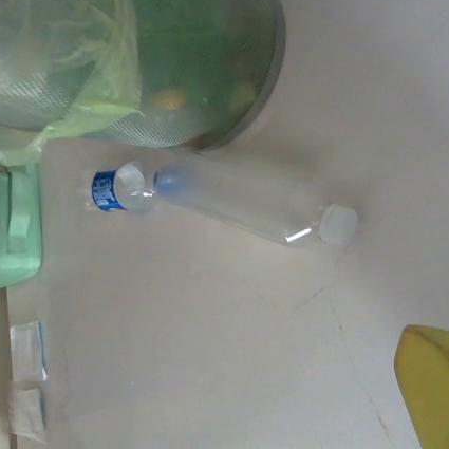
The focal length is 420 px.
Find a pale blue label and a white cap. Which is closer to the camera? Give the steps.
Pale blue label: at (105, 200), depth ≈ 51.2 cm
White cap: at (337, 229), depth ≈ 31.9 cm
Compare the depths: 31.9 < 51.2
Closer: white cap
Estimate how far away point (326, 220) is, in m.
0.322
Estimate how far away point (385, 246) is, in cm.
33.0
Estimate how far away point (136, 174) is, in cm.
50.2
